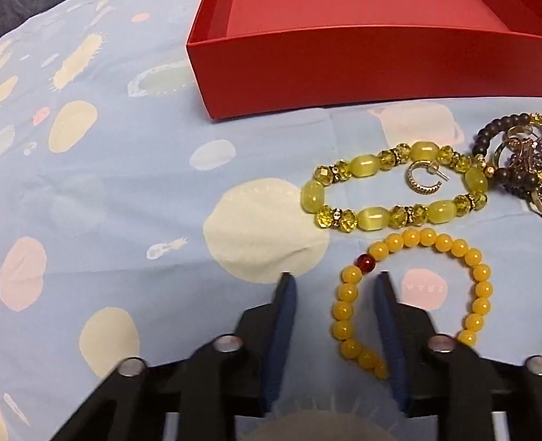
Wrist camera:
[INFO] the point at [366, 2] range from camera (mm): 219
[INFO] distance from camera to the light blue cloth located at [117, 222] (mm): 155
[INFO] sensor-to-point at [454, 220] distance (mm): 130
[INFO] the light blue cloth located at [117, 222] → the point at [454, 220] length (mm): 160
[INFO] estimated 3D distance, the point at [194, 314] to the point at [216, 161] (mm): 75
